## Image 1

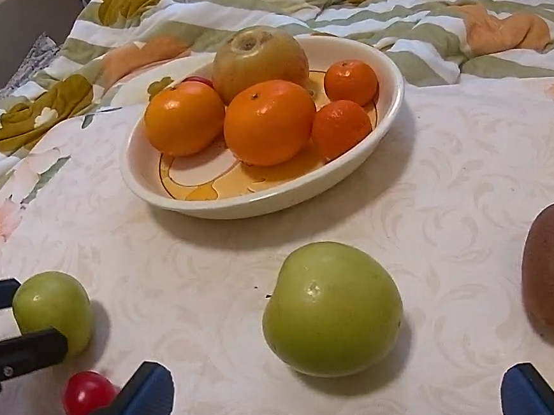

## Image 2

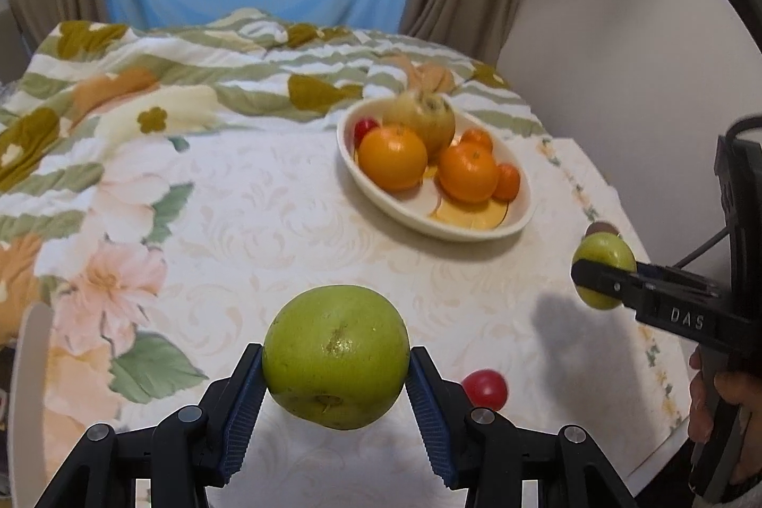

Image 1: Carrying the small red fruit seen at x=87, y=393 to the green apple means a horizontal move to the right in the frame.
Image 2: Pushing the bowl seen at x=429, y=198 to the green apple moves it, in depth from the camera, closer
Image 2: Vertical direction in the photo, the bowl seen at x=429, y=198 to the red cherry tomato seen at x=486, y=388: down.
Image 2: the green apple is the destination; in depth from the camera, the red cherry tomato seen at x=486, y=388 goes closer
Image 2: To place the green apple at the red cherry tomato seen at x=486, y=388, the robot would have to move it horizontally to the right in the image.
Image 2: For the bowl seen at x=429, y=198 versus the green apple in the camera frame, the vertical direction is up.
